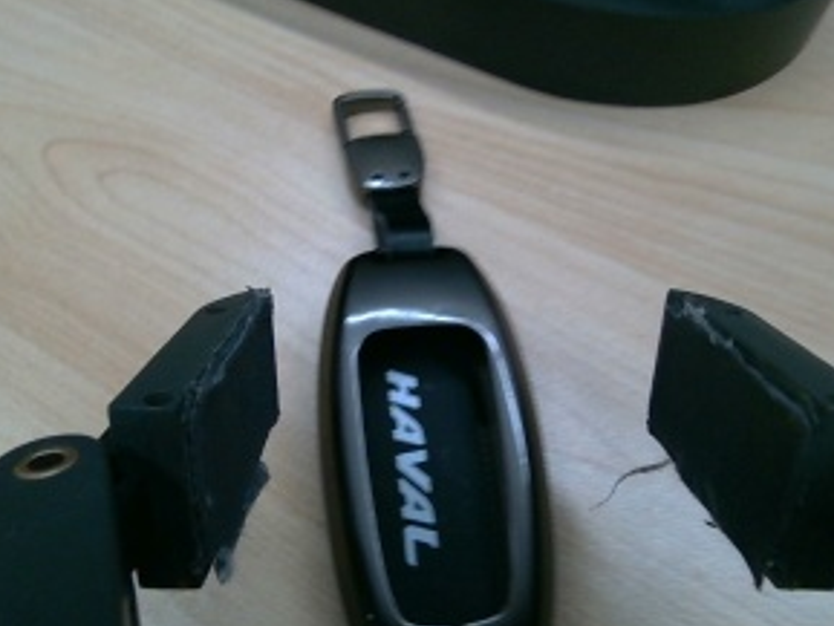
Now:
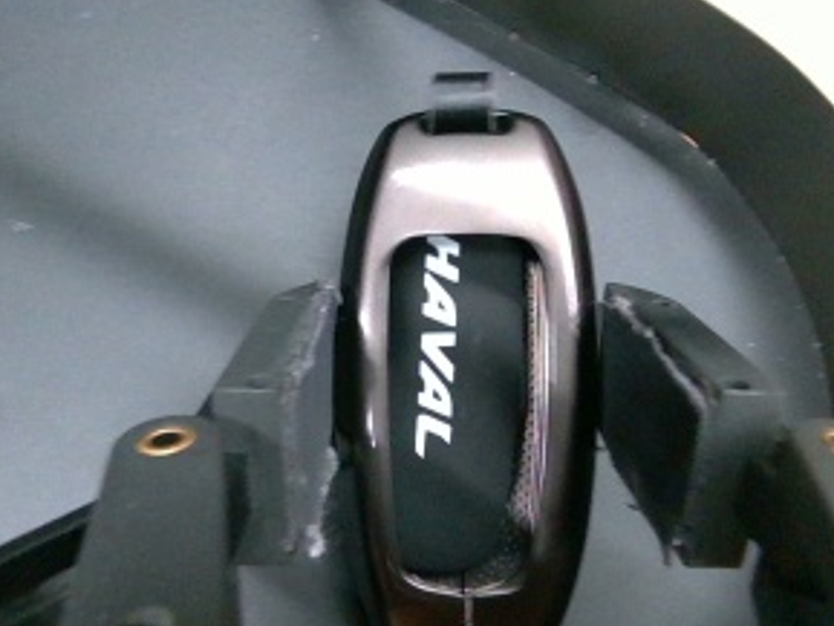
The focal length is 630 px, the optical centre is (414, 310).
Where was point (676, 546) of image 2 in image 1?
on the gripper
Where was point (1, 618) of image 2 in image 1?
on the gripper
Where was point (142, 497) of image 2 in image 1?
on the gripper
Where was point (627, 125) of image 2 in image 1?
out of view
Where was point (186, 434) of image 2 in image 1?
on the gripper
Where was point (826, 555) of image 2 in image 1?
on the gripper
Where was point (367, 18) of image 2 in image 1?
out of view
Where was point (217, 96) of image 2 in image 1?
out of view
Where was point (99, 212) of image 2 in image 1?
out of view
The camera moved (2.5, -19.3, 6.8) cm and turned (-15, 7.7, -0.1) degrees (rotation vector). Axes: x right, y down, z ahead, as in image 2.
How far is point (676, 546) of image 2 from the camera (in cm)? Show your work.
Same point in image 1: it moves with the camera, so can't triangulate
Depth by eye ≈ 7.2 cm
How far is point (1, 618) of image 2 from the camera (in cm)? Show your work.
Same point in image 1: it moves with the camera, so can't triangulate
Depth by eye ≈ 5.6 cm
